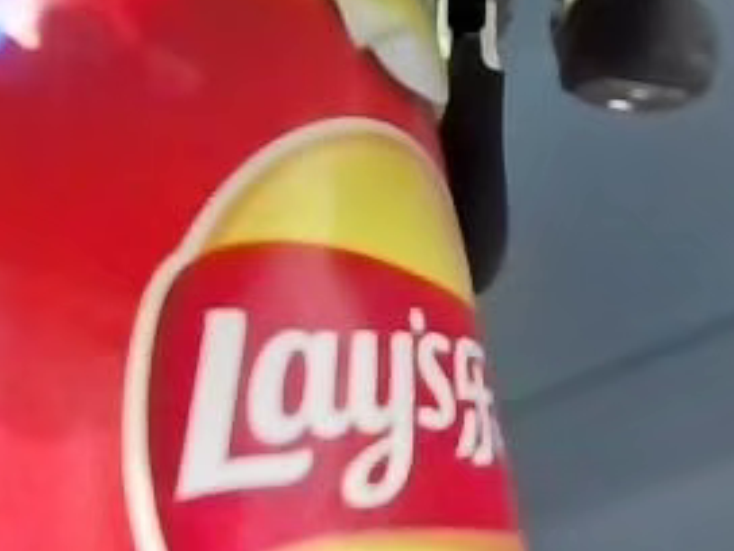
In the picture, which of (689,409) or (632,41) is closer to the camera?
(632,41)

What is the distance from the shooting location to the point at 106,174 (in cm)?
7.6

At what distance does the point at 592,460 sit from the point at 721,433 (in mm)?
46

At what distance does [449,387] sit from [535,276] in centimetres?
23.6

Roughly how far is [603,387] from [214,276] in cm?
25.6

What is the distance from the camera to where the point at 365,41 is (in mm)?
91

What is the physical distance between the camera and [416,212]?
89mm

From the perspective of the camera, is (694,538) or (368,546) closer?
(368,546)

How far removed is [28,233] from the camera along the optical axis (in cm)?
7.5

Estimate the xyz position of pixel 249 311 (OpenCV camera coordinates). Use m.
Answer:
(-0.010, 0.003, 0.075)

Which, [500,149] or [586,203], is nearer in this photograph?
[500,149]

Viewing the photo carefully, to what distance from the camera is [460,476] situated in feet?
0.268

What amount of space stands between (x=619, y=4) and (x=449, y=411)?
5.7cm

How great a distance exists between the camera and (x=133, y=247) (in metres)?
0.075

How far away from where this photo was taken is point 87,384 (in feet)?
0.233

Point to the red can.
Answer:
(149, 414)

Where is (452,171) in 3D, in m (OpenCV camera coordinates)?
(0.013, -0.016, 0.129)

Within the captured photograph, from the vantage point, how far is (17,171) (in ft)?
0.250
